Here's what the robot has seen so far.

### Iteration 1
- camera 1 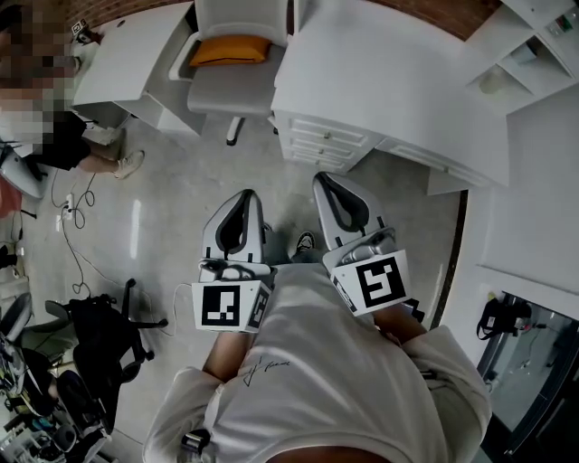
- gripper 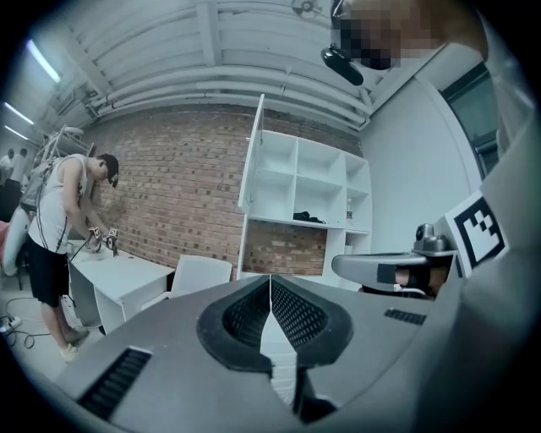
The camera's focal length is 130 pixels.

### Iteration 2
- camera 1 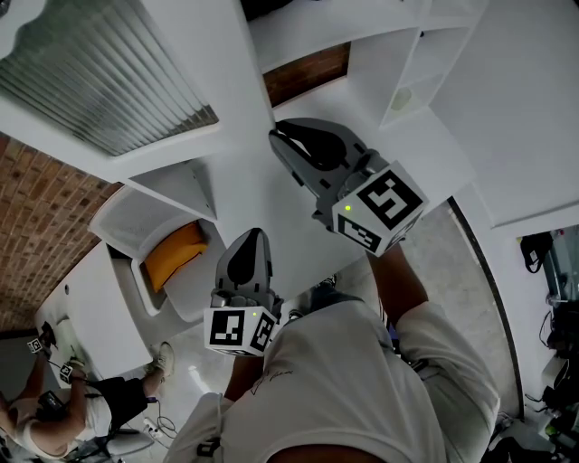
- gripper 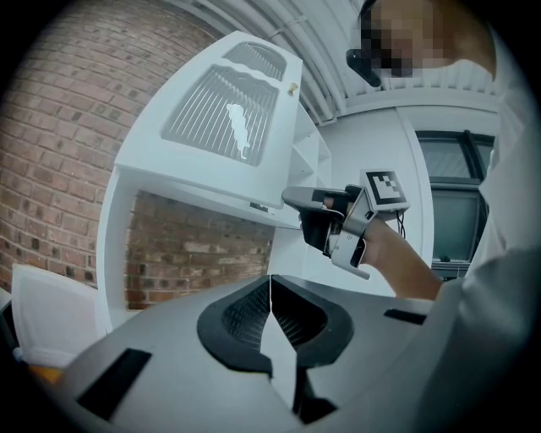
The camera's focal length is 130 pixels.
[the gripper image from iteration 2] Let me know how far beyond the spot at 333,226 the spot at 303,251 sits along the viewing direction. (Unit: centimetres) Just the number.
43.1
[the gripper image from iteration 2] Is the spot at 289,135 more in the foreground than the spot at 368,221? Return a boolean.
False
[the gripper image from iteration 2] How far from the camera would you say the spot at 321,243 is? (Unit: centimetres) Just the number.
21.0
